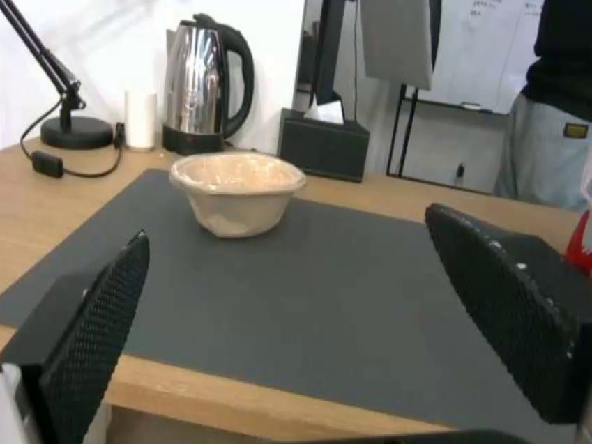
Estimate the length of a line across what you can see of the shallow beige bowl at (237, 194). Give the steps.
True size: about 14.5 cm
Edges: (187, 197), (297, 191)
Apparent size = sqrt((297 - 187)^2 + (197 - 191)^2) = 110 px
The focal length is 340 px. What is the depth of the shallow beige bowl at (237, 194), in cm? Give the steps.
Distance = focal length * true size / apparent size = 340 * 14.5 / 110 = 44.8 cm
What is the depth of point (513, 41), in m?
2.46
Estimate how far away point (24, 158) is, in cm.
61.3
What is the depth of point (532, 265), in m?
0.08
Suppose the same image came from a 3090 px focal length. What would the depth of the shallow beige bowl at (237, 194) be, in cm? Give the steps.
Distance = focal length * true size / apparent size = 3090 * 14.5 / 110 = 407.3 cm
